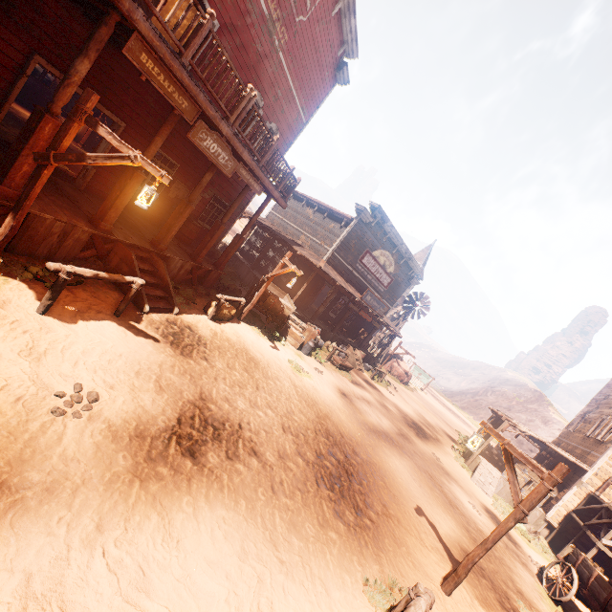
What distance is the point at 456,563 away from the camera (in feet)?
24.0

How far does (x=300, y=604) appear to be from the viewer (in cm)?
378

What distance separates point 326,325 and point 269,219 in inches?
371

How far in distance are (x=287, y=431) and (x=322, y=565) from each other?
9.60 ft

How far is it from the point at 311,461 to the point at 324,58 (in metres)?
16.1

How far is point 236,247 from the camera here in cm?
1268

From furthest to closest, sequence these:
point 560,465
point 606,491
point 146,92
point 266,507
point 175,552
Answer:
point 606,491, point 146,92, point 560,465, point 266,507, point 175,552

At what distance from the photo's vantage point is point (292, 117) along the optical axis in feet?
47.7

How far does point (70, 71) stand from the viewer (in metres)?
5.06

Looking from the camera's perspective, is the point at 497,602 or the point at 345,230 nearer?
the point at 497,602

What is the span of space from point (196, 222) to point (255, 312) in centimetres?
476

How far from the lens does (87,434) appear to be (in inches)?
150

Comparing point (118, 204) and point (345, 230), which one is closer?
point (118, 204)

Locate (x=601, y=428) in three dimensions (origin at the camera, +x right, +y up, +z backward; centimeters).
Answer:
(1705, -708, -1762)

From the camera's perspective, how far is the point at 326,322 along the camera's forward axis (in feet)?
70.7

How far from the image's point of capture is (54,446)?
3430 millimetres

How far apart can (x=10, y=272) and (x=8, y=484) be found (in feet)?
13.6

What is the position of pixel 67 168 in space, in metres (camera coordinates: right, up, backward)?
(-7.80, 4.49, -10.01)

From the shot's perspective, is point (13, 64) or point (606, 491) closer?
point (13, 64)

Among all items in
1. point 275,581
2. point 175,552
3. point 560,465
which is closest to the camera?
point 175,552

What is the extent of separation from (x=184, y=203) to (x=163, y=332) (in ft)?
13.2

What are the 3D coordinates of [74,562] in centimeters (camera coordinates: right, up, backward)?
(-205, -227, -271)

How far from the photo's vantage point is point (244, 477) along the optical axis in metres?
5.02
